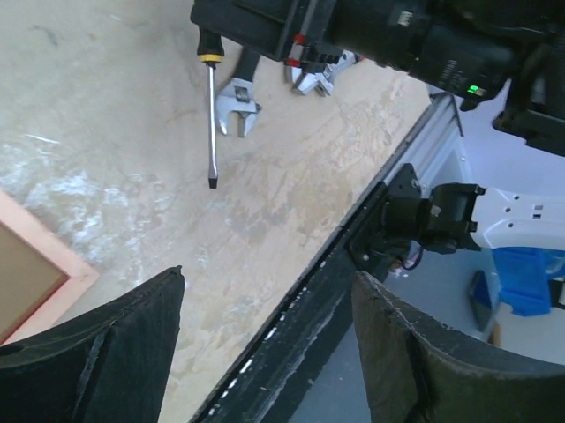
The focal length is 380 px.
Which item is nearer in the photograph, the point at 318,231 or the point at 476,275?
the point at 318,231

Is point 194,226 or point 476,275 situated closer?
point 194,226

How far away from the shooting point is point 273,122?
1.380ft

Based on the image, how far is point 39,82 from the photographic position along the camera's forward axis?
273 millimetres

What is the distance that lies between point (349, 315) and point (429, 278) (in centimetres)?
24.1

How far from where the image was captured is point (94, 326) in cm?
8.7

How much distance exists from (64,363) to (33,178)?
25.5cm

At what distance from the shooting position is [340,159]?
19.78 inches

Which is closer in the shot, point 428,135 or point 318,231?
point 318,231

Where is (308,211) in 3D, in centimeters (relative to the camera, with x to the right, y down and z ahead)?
(3.2, 0.0, 46.8)

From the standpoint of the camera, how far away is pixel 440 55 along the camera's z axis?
219 millimetres

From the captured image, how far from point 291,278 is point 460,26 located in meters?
0.32

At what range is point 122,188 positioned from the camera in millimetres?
316

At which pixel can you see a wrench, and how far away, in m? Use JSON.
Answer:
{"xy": [239, 101], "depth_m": 0.376}

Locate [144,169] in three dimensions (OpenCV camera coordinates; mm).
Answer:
(-119, -36, 328)

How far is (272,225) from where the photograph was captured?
1.411 feet

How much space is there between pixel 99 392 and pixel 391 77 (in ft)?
1.92

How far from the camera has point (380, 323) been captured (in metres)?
0.10

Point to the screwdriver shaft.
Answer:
(211, 115)
